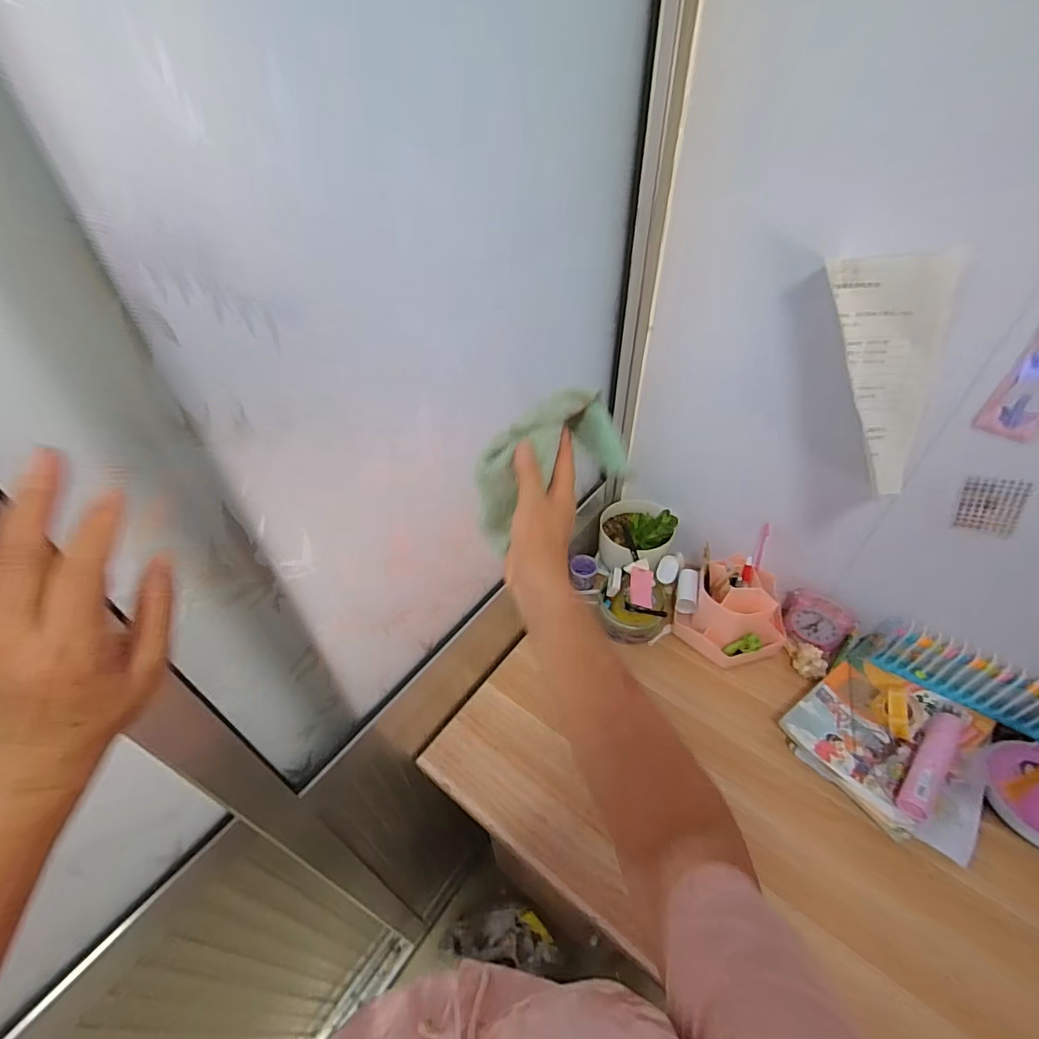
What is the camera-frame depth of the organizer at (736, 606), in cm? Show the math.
Edges: (671, 630), (783, 630)
Real size parallel to the image plane: about 19.0 cm
Size in pixels = 783 - 671 = 112 px
Focal length: about 490 px
Distance from the camera = focal length * real size / size in pixels = 490 * 19.0 / 112 = 83.1 cm
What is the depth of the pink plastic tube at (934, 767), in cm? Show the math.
Edges: (954, 712), (907, 820)
Real size parallel to the image plane: about 15.9 cm
Size in pixels = sqrt((954 - 907)^2 + (820 - 712)^2) = 118 px
Distance from the camera = focal length * real size / size in pixels = 490 * 15.9 / 118 = 66.0 cm
